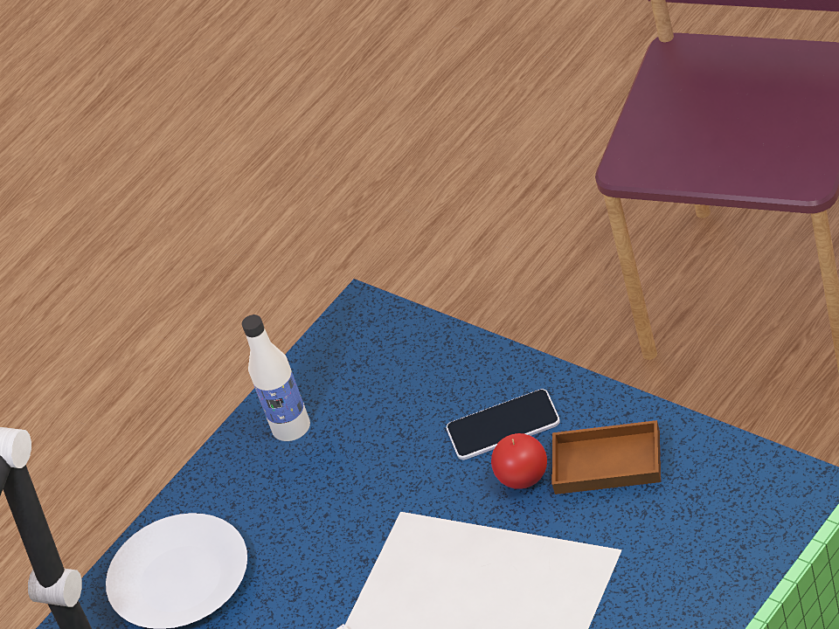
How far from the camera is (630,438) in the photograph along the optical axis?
421.6 centimetres

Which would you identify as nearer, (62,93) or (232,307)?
(232,307)

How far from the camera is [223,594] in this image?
4.164 metres

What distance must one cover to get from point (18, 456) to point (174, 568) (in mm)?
481

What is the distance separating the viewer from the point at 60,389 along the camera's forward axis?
18.866 feet

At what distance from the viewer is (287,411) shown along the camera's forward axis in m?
4.324

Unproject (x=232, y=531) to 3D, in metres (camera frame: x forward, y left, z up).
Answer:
(4.234, 0.273, -0.317)

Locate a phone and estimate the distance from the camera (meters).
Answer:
(502, 423), 4.286 meters

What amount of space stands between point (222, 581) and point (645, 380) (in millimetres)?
1441

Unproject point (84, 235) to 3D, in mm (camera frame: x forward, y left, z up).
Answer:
(6055, 700, 165)

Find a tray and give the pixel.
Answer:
[606,457]

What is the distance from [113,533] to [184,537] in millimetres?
1208

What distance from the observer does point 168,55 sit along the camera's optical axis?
6411 mm

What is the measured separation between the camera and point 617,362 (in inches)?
215.30

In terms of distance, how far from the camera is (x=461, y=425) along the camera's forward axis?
4300mm

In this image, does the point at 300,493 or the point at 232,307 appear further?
the point at 232,307

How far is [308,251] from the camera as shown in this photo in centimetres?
587.0

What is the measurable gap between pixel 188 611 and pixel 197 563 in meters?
0.093
